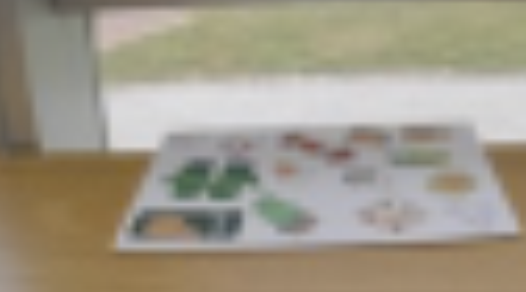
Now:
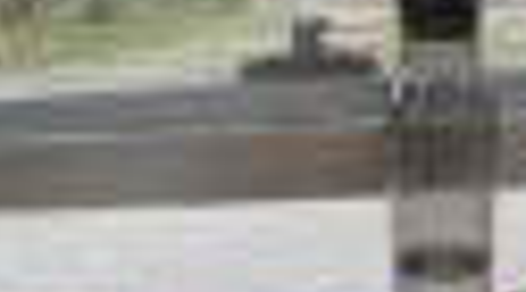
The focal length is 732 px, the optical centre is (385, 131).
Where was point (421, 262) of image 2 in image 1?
out of view
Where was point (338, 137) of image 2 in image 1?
out of view
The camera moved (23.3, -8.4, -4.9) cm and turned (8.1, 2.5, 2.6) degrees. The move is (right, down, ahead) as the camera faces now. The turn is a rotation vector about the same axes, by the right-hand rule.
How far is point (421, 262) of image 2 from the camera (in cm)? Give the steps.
Match in image 1: out of view, so can't triangulate
Estimated depth ≈ 48.2 cm
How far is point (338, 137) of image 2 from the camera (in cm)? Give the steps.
Match in image 1: out of view, so can't triangulate
Estimated depth ≈ 56.5 cm
